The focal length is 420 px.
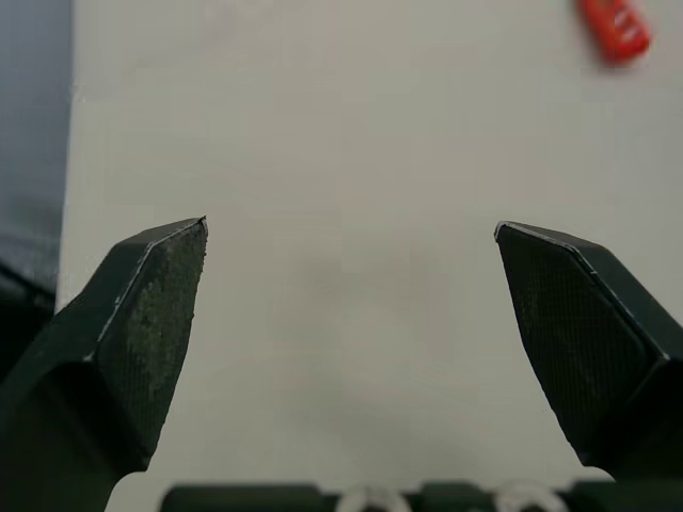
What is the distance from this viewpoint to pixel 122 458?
65 millimetres

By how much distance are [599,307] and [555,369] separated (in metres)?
0.016

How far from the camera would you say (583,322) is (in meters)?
0.068

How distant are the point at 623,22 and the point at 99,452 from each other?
27.0 centimetres

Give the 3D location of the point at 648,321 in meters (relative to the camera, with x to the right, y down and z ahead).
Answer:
(0.044, 0.009, 0.059)

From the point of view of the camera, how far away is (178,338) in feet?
0.263

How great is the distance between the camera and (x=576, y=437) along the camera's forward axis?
0.070 metres

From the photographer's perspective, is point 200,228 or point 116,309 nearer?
point 116,309

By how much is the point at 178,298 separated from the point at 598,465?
0.078 meters

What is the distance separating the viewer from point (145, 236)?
0.253ft

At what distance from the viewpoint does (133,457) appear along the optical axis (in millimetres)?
65

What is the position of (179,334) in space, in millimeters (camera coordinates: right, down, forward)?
(-31, 15, 80)

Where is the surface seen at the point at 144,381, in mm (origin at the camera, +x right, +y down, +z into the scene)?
(-31, 20, 66)

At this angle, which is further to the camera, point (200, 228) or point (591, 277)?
point (200, 228)

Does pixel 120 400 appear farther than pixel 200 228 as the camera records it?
No

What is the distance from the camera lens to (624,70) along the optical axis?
209 mm

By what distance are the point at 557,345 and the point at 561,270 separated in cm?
1.3

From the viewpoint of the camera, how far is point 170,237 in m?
0.077

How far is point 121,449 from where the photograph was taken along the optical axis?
64 mm
